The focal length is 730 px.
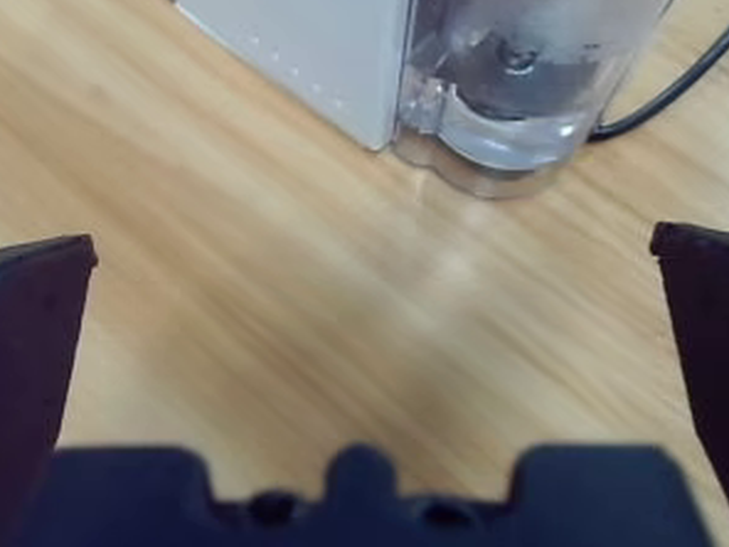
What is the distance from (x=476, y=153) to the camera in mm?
284

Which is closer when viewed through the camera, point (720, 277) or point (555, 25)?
point (720, 277)

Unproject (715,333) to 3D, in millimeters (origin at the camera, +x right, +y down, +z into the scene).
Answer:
(49, 8, 102)

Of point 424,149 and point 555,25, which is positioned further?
point 424,149

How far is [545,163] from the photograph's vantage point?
289mm

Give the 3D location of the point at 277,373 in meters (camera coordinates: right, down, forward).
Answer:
(-0.033, 0.038, 0.277)

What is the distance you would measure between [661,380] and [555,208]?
81 mm

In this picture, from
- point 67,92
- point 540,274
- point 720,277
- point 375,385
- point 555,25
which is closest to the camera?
point 720,277

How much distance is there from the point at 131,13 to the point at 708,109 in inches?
10.52

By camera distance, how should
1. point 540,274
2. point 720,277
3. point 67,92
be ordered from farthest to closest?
1. point 67,92
2. point 540,274
3. point 720,277

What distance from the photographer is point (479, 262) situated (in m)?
0.299

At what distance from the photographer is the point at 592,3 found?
205mm

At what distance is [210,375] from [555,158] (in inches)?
6.22

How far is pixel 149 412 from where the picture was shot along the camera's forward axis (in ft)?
0.884

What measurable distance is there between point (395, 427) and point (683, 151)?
0.178 metres

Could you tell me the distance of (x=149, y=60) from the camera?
329 mm

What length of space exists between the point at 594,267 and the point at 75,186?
21.8 centimetres

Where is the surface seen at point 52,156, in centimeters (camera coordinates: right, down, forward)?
(-13.2, -4.9, 30.8)

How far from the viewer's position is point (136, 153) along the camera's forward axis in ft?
1.020

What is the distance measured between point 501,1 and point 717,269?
0.449ft

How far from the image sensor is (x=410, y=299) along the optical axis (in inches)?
11.48

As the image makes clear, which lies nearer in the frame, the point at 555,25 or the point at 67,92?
the point at 555,25

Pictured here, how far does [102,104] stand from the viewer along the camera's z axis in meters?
0.319
